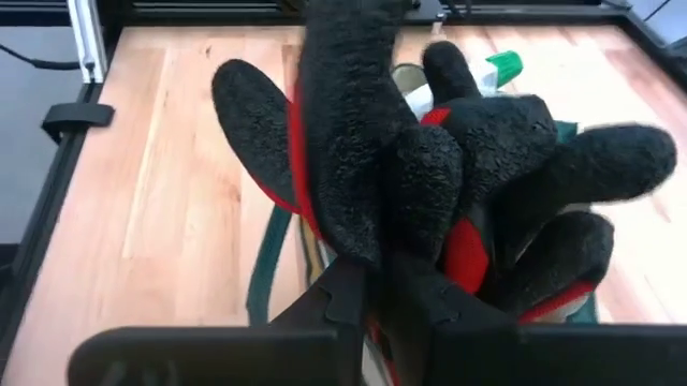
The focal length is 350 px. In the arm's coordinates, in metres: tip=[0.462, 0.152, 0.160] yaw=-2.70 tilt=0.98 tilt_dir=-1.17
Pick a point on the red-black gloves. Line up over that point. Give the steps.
Red-black gloves: pixel (428, 161)
Spot straight below the gripper: (374, 252)
Offset right in the picture ≈ 0.010 m
Offset up in the picture ≈ 0.012 m
Picture right, in the arm's axes = (cos(yaw), sin(yaw)) = (cos(-2.70), sin(-2.70)) = (-0.904, -0.427)
Picture up, in the arm's axes = (-sin(yaw), cos(yaw)) = (0.427, -0.904)
Move = offset right * picture right + offset up * picture up = 0.010 * (-0.904, -0.427) + 0.012 * (0.427, -0.904) = (-0.004, -0.015) m
Target = tip + move = (0.462, 0.152) + (-0.004, -0.015) = (0.458, 0.137) m
Length of the move = sqrt((-0.004)^2 + (-0.015)^2) = 0.016 m
Already lined up (within 0.02 m)? 0.016 < 0.02, so yes
